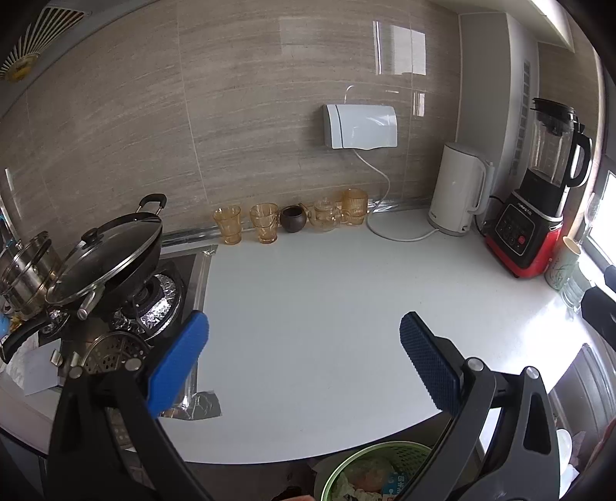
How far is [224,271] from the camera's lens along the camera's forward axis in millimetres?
547

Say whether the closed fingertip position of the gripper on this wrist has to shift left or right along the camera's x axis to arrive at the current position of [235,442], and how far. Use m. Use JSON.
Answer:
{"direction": "left", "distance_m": 0.100}

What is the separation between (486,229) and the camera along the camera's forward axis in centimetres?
57.9

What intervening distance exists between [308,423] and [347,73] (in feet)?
2.382

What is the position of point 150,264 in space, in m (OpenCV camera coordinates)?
(-0.287, 0.023, 0.379)

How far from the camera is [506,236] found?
47.3 cm

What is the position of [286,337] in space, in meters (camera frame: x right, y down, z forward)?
(-0.031, 0.152, 0.404)

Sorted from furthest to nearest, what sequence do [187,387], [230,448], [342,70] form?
[342,70] → [187,387] → [230,448]

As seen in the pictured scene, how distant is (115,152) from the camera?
1.469 feet

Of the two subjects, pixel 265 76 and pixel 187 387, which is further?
pixel 265 76

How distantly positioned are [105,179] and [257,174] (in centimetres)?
46.0

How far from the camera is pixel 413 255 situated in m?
0.557

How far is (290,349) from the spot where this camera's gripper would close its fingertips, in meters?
0.287

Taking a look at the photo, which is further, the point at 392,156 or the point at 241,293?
the point at 392,156

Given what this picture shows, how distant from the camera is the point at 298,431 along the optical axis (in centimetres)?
27.1

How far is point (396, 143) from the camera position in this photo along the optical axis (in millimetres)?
552

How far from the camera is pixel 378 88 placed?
498 mm

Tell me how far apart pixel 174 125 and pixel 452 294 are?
762mm

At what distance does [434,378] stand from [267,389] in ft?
1.056

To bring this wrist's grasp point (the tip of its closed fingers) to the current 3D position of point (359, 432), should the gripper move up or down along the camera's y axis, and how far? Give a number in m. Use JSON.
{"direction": "down", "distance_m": 0.224}

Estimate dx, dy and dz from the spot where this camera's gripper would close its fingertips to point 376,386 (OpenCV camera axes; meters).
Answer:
(0.114, 0.177, 0.188)

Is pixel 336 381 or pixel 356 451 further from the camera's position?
pixel 336 381

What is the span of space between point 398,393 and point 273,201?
21.81 inches

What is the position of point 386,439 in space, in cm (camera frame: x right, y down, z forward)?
(12.2, 27.6, 25.2)

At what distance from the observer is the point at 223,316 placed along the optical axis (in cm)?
44.4

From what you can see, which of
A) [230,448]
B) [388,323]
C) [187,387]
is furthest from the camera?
[388,323]

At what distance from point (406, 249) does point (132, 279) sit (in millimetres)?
615
